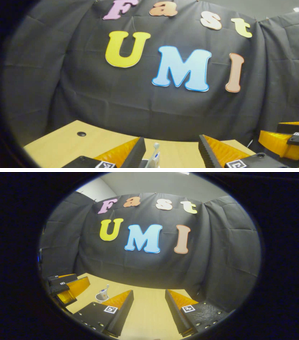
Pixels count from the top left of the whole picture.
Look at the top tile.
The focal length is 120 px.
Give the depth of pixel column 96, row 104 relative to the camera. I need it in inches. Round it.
32

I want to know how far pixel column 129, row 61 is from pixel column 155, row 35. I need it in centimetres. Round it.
30

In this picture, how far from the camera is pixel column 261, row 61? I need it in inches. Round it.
23

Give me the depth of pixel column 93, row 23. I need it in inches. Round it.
34

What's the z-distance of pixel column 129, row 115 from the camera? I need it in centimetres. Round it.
81

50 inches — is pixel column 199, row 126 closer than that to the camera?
Yes.

